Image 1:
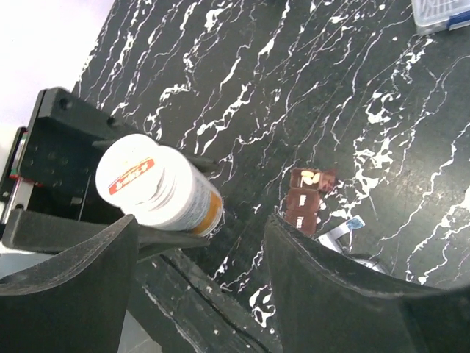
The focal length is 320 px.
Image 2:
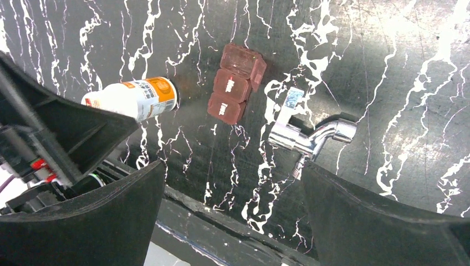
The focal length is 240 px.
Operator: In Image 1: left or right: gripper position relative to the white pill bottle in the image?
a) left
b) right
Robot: b
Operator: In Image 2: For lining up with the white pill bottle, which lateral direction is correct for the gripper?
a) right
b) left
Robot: b
